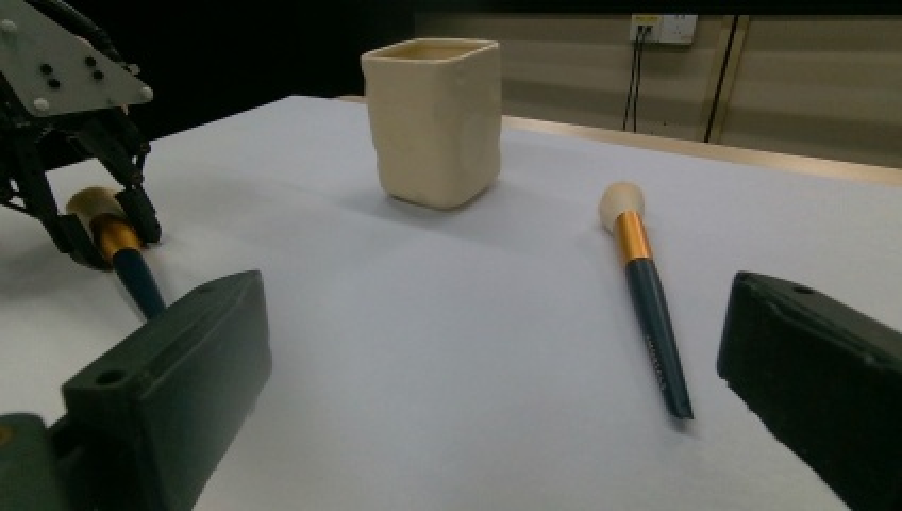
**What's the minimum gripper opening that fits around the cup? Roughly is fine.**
Approx. 10 centimeters.

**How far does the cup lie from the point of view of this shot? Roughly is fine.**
Approx. 31 centimeters.

